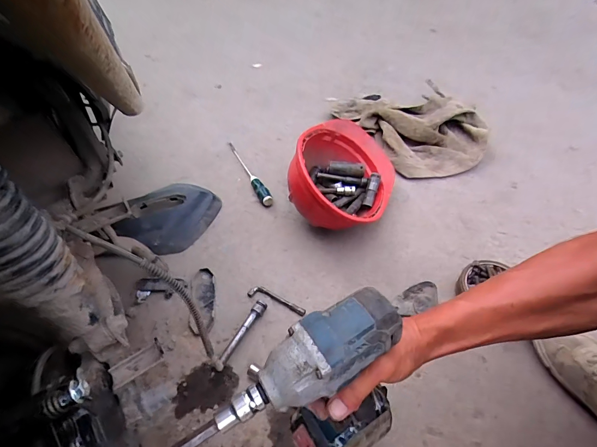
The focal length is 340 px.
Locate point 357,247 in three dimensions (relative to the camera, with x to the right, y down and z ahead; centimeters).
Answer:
(12.3, 5.1, 70.8)

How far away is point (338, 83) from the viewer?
1106 millimetres

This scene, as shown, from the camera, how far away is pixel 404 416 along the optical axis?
51.1 cm

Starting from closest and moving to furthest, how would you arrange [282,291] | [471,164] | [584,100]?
[282,291] → [471,164] → [584,100]

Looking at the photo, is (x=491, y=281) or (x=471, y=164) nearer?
(x=491, y=281)

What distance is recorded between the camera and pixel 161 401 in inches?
12.39

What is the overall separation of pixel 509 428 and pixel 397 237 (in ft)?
1.19

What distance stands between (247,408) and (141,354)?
0.13m

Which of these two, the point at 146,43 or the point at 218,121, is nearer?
the point at 218,121

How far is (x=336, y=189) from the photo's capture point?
0.73 metres

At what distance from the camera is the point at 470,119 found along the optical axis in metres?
0.90

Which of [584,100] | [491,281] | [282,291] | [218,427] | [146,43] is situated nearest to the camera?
[218,427]

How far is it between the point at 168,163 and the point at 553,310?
2.942 feet

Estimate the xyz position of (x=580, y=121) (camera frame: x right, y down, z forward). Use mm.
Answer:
(804, -290, 964)

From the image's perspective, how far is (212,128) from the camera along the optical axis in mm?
1000

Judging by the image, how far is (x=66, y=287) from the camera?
26.7 centimetres

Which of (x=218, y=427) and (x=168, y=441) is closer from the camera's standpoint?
(x=218, y=427)

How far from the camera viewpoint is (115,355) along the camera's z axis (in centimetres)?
32.6

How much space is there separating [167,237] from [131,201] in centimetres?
14.3

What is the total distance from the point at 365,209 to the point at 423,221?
0.443 feet

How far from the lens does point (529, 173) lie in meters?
0.81

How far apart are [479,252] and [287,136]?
23.38 inches

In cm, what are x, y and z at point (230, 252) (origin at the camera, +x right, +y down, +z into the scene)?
(-14.5, 6.1, 72.2)
